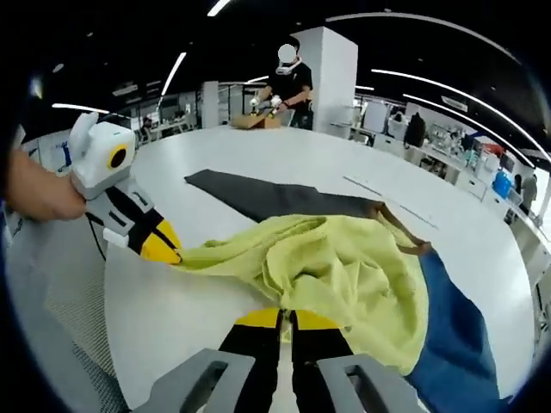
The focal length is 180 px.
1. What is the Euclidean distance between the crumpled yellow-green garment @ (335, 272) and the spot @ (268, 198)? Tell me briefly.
Roughly 220 mm in a straight line.
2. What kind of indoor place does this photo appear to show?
A workshop or lab
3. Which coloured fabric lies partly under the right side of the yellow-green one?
The blue fabric
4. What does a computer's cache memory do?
It keeps frequently used data close to the processor so it can be accessed faster.
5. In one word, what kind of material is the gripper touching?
Fabric
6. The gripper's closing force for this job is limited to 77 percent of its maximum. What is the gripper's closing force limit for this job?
The closing force is limited to 77 percent of its maximum.
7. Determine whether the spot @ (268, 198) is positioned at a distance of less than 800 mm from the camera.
yes
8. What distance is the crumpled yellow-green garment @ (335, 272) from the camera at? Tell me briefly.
That's 159 mm.
